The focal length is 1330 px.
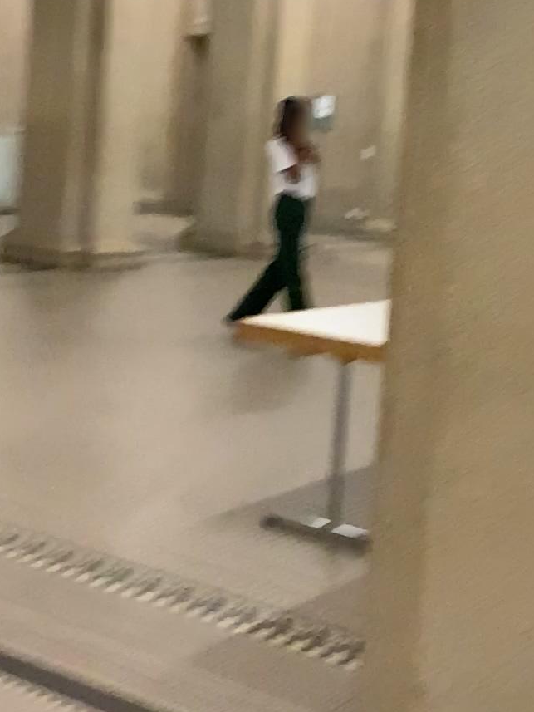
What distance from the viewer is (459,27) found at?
192cm

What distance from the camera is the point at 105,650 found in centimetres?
377

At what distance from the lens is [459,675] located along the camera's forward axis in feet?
6.57

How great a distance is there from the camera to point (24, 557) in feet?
14.7

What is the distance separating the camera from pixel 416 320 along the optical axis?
2.02m

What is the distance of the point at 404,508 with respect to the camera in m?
2.11

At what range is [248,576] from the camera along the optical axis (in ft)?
14.4

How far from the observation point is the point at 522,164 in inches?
73.5
